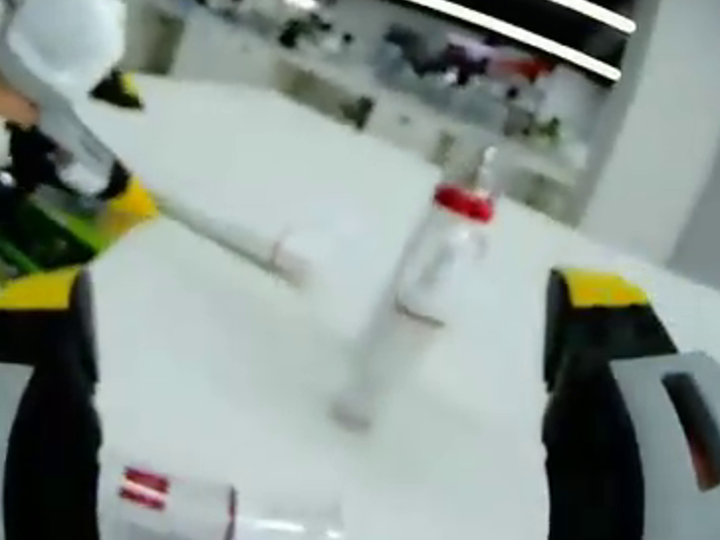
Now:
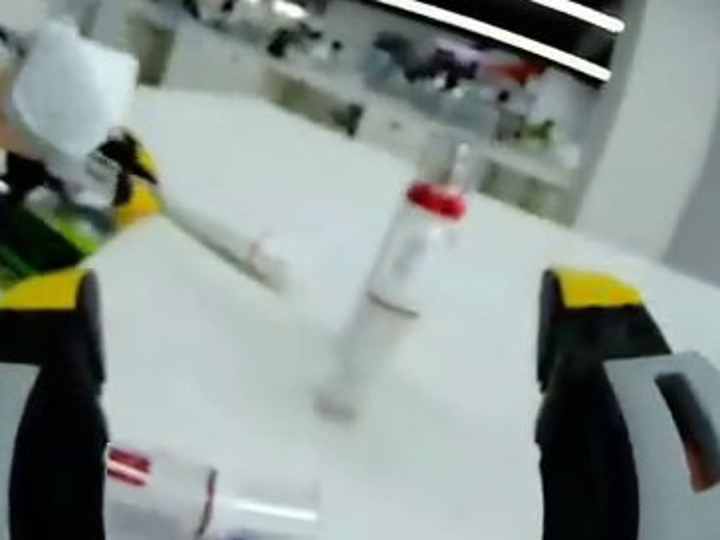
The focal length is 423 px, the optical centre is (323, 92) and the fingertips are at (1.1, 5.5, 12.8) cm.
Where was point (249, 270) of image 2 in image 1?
[272, 271]
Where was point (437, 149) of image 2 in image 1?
[464, 151]
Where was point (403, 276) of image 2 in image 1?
[431, 286]
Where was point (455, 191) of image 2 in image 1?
[483, 195]
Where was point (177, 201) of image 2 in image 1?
[182, 201]
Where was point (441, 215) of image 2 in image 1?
[469, 218]
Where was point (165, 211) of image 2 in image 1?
[169, 212]
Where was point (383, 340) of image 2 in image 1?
[408, 350]
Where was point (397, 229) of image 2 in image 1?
[425, 236]
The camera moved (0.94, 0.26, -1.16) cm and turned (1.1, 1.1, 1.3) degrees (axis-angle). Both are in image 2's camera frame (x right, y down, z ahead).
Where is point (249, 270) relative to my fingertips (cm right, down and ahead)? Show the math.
Same point in image 1: (272, 271)
Lens distortion: too large to triangulate
Estimated depth ≈ 31.3 cm
Right of the camera ≈ -5.9 cm
Down from the camera ≈ 14.2 cm
From the fingertips = (right, down, depth) - fingertips = (-5.9, 14.2, 31.3) - (1.1, 5.5, 12.8) = (-7.0, 8.7, 18.5) cm
Between the fingers? no
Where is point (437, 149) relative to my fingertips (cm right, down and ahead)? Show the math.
Same point in image 1: (464, 151)
Lens distortion: too large to triangulate
Estimated depth ≈ 24.4 cm
Right of the camera ≈ 6.8 cm
Down from the camera ≈ 3.4 cm
From the fingertips = (right, down, depth) - fingertips = (6.8, 3.4, 24.4) - (1.1, 5.5, 12.8) = (5.7, -2.1, 11.6) cm
Between the fingers? no
